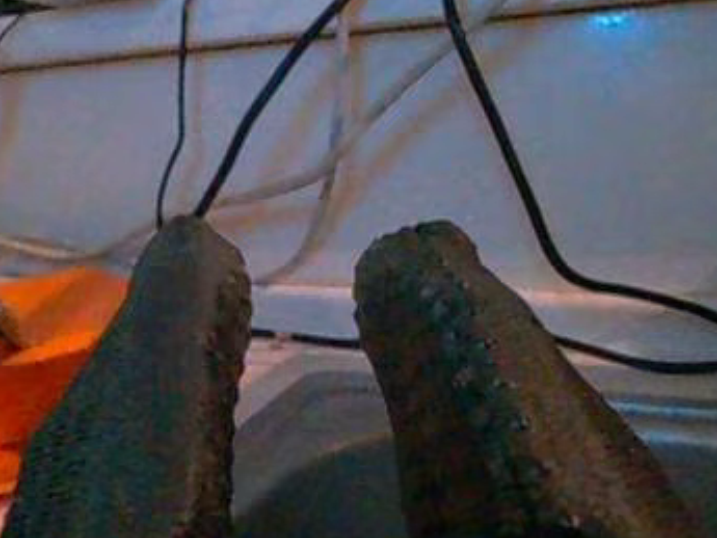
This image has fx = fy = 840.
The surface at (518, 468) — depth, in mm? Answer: 65
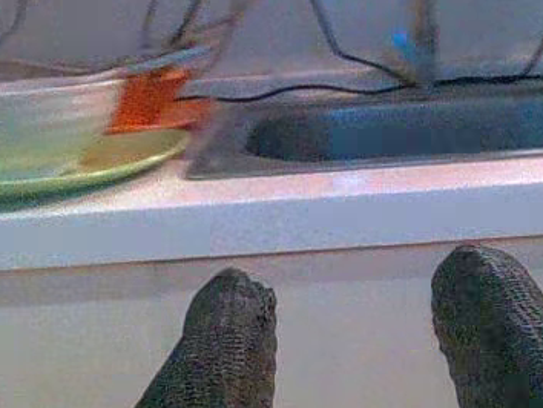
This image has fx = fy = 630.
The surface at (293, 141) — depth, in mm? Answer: 784
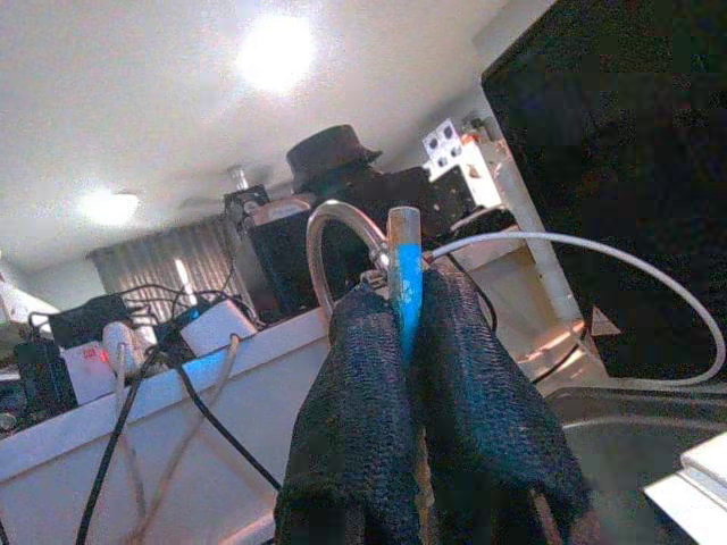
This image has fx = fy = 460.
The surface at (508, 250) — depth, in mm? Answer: 701
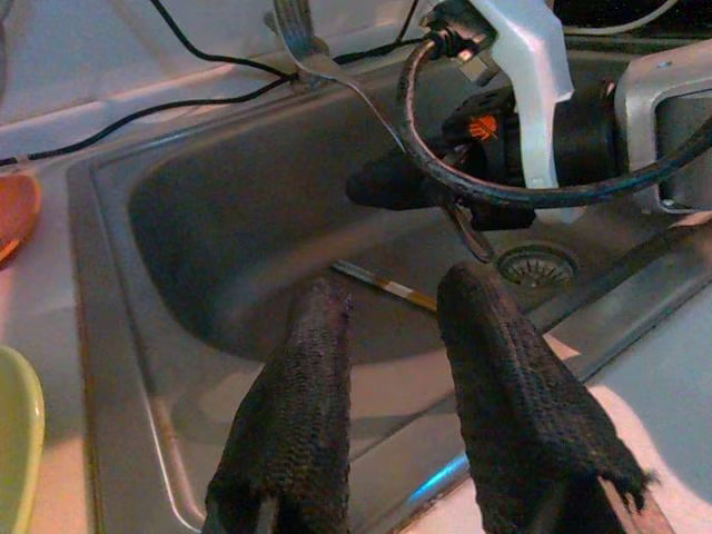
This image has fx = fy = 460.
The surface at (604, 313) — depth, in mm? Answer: 148
